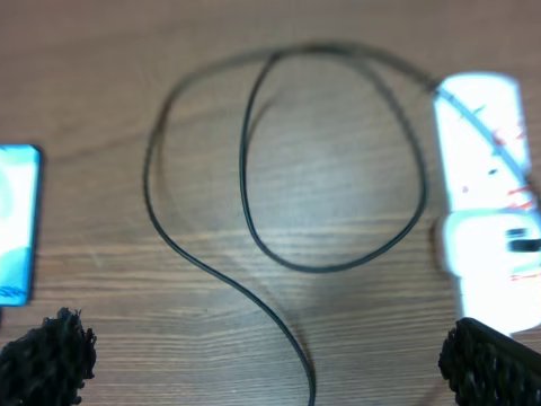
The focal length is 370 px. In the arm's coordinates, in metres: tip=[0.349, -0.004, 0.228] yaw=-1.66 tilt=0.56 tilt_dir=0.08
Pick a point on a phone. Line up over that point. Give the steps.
Phone: at (5, 165)
Going straight down, the gripper lands at: (303, 272)
Offset right in the picture ~ -0.306 m
Offset up in the picture ~ 0.102 m
Picture right, in the arm's axes = (cos(yaw), sin(yaw)) = (cos(-1.66), sin(-1.66)) = (-0.089, -0.996)
Picture up, in the arm's axes = (-sin(yaw), cos(yaw)) = (0.996, -0.089)
Move = offset right * picture right + offset up * picture up = -0.306 * (-0.089, -0.996) + 0.102 * (0.996, -0.089) = (0.129, 0.296) m
Target = tip + move = (0.349, -0.004) + (0.129, 0.296) = (0.478, 0.292) m
Distance to move = sqrt(0.129**2 + 0.296**2) = 0.323 m
Lined up already (within 0.02 m)? 0.323 >= 0.02, so no
